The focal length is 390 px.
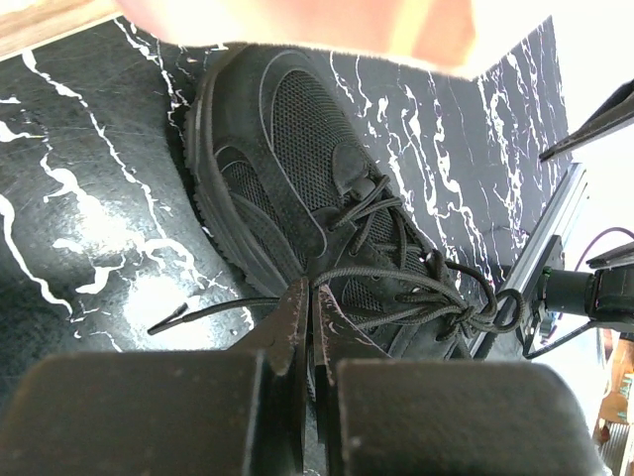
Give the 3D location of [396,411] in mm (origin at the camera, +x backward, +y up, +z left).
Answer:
(-32, -14, -6)

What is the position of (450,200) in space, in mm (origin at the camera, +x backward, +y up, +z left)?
(-397, 42, -136)

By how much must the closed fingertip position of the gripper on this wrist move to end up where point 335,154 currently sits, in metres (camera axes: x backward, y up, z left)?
(-0.029, 0.060, -0.010)

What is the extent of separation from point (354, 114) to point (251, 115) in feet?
0.478

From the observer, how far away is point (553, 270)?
0.576 metres

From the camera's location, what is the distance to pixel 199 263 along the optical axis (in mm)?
215

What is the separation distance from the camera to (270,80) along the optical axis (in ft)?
0.554

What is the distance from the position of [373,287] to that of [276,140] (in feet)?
0.269

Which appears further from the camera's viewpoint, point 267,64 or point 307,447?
point 267,64

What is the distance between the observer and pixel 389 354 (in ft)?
0.664

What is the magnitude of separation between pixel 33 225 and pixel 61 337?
0.051 metres

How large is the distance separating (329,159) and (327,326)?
0.099 m

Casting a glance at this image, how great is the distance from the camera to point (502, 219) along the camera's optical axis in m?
0.490

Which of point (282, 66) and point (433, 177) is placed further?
point (433, 177)

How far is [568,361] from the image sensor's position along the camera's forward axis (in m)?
0.703

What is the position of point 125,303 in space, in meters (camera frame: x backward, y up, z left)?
(-0.190, -0.031, 0.095)

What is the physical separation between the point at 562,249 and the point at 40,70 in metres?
0.709

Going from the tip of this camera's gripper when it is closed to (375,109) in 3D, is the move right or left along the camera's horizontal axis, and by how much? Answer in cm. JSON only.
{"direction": "right", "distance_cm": 4.8}

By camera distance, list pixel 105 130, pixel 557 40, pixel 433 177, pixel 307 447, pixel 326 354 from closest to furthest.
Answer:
pixel 326 354 < pixel 307 447 < pixel 105 130 < pixel 433 177 < pixel 557 40

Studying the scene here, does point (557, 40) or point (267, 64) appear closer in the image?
point (267, 64)

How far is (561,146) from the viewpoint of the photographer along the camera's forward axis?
0.652ft

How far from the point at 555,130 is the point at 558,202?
118mm

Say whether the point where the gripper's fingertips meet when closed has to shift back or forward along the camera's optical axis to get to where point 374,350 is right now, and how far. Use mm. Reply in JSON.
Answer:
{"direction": "back", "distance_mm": 67}

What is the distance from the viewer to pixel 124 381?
3.3 cm

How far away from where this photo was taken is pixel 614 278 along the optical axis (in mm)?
498

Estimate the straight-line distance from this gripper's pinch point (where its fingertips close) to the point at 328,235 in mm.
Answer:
39

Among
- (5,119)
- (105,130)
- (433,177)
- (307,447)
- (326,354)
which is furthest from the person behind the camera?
(433,177)
